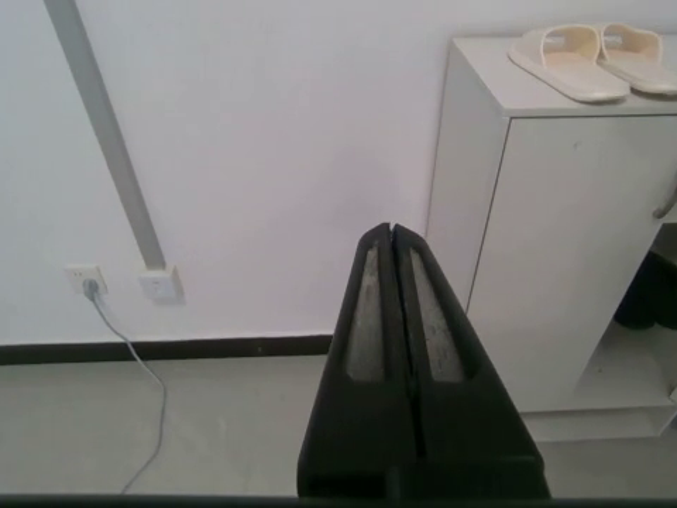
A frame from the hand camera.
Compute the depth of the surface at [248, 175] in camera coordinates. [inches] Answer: About 31.0 inches.
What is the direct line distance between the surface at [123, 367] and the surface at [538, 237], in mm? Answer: About 916 millimeters.
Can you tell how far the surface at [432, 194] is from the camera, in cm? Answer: About 79.6 centimeters.
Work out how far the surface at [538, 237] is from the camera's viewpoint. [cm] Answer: About 56.1 centimeters.
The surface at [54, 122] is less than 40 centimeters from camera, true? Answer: Nope.
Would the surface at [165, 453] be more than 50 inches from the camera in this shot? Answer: Nope.
